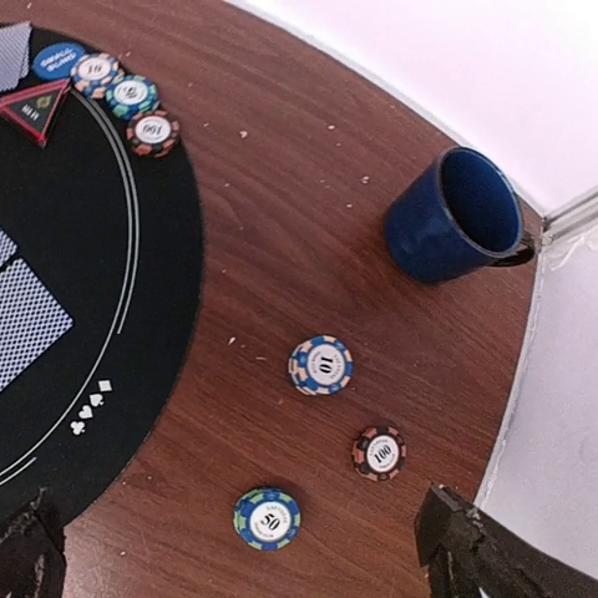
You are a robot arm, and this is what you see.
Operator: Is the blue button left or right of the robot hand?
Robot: left
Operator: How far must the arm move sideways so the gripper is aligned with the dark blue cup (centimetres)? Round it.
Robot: My estimate is 14 centimeters right.
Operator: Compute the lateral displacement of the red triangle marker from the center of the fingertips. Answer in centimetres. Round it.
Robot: Roughly 17 centimeters left.
